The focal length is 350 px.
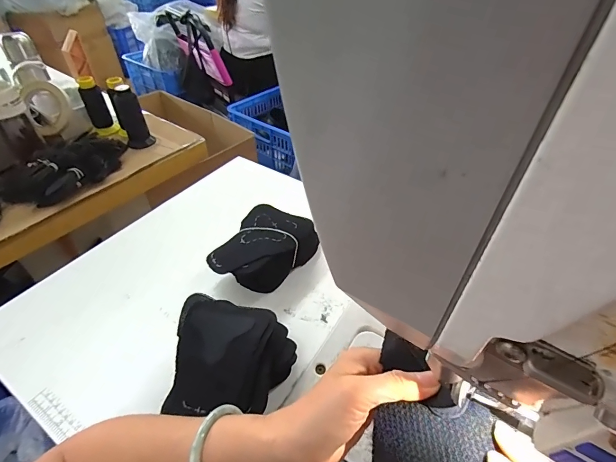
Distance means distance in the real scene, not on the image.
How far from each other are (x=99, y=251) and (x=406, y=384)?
19.95 inches

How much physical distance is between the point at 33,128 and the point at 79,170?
0.417ft

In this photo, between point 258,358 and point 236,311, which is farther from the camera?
point 236,311

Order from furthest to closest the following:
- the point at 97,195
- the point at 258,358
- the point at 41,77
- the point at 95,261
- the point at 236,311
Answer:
the point at 41,77 > the point at 97,195 > the point at 95,261 > the point at 236,311 > the point at 258,358

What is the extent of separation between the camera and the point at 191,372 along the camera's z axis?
0.38 metres

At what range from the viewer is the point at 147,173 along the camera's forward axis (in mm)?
731

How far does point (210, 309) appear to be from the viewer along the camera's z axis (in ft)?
1.36

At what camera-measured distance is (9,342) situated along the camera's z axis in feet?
1.48

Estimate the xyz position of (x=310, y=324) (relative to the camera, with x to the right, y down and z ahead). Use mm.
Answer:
(4, 126, 480)

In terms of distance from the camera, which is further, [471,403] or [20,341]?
[20,341]

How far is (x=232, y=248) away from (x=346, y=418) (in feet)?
1.07

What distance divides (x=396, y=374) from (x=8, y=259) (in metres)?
0.67

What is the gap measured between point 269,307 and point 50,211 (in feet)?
1.45

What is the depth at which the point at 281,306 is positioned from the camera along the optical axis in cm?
49.7

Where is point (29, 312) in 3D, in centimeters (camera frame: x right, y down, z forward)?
(-37.7, 11.1, 48.0)

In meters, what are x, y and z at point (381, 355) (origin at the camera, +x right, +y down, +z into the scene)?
(0.053, 0.089, 0.255)

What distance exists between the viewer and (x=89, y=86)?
74.2cm

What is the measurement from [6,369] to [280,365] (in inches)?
13.33

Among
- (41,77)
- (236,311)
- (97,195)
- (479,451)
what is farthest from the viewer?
(41,77)

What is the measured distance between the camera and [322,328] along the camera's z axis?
47.4 centimetres

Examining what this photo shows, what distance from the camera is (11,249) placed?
0.59 metres

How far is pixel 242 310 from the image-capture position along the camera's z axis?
0.42m

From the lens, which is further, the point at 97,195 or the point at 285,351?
the point at 97,195
